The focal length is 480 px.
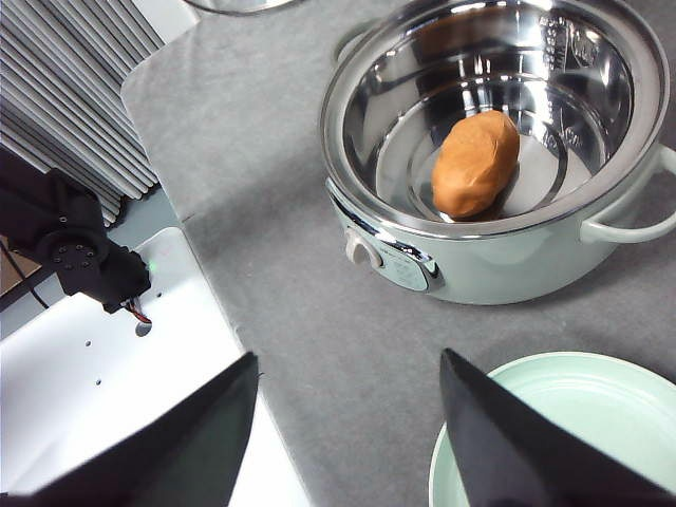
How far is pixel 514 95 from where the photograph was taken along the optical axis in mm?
430

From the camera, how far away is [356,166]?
0.385 metres

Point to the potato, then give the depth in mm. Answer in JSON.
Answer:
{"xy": [475, 161], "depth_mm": 356}

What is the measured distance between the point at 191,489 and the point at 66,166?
1691 mm

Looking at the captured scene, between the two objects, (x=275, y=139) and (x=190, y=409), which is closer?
(x=190, y=409)

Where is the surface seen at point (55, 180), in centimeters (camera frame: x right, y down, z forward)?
(-25.6, -6.3, 42.1)

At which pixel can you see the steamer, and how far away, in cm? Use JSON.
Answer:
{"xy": [496, 259], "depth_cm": 31.5}

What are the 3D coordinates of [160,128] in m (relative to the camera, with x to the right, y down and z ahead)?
(-0.255, -0.169, 0.653)

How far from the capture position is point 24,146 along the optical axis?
1402 millimetres

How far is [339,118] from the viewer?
392 millimetres

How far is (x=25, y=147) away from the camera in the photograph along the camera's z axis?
1.406 m

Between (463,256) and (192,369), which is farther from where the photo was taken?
(192,369)

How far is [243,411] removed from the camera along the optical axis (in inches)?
4.25

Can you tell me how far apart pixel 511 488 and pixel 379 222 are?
25.5cm

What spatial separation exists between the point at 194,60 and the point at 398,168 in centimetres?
41.8

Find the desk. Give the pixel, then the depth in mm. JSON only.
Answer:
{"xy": [276, 255], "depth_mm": 501}

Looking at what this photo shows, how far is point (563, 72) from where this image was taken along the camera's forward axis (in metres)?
0.390

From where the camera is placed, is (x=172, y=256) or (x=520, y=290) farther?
(x=172, y=256)

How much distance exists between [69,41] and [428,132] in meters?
1.239

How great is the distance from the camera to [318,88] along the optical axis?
59.5 centimetres
